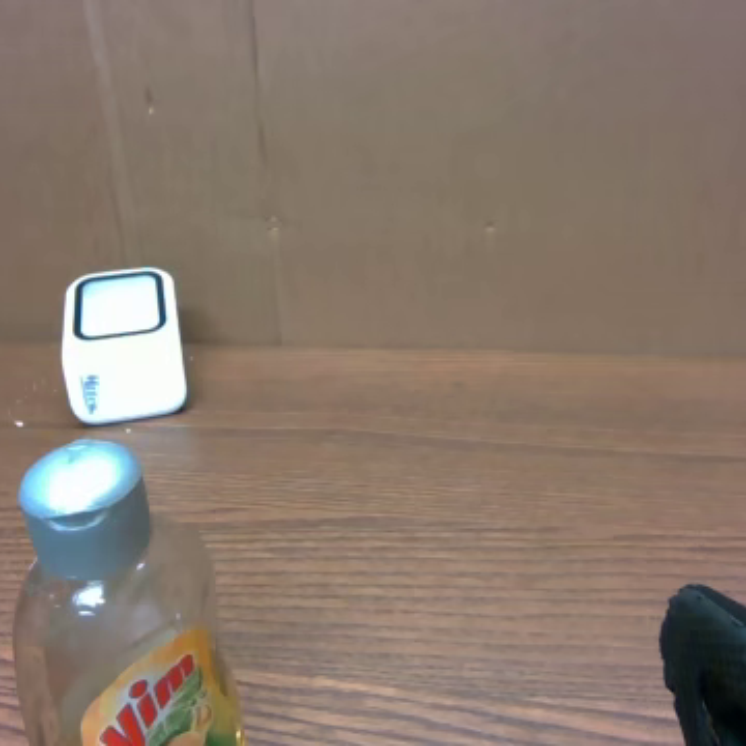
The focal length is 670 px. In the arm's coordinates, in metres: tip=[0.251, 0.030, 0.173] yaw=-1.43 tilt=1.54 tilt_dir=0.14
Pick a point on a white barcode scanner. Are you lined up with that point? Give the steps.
White barcode scanner: at (125, 374)
Spot straight below the gripper: below the image
Error right in the image ~ -0.172 m
Error up in the image ~ 0.387 m
Image right, in the arm's axes = (cos(yaw), sin(yaw)) = (cos(-1.43), sin(-1.43)) = (0.140, -0.990)
Image up, in the arm's axes = (-sin(yaw), cos(yaw)) = (0.990, 0.140)
Move = error right * image right + error up * image up = -0.172 * (0.140, -0.990) + 0.387 * (0.990, 0.140) = (0.359, 0.224) m
Goal = tip + move = (0.251, 0.030) + (0.359, 0.224) = (0.610, 0.254) m
Length of the move = sqrt(0.359**2 + 0.224**2) = 0.423 m
Lined up (within 0.02 m)? 0.423 >= 0.02, so no
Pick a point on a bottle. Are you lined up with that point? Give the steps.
Bottle: at (125, 682)
Spot straight below the gripper: below the image
Error right in the image ~ -0.061 m
Error up in the image ~ 0.053 m
Image right, in the arm's axes = (cos(yaw), sin(yaw)) = (cos(-1.43), sin(-1.43)) = (0.140, -0.990)
Image up, in the arm's axes = (-sin(yaw), cos(yaw)) = (0.990, 0.140)
Move = error right * image right + error up * image up = -0.061 * (0.140, -0.990) + 0.053 * (0.990, 0.140) = (0.044, 0.068) m
Goal = tip + move = (0.251, 0.030) + (0.044, 0.068) = (0.295, 0.098) m
Length of the move = sqrt(0.044**2 + 0.068**2) = 0.081 m
Lined up (within 0.02 m)? 0.081 >= 0.02, so no
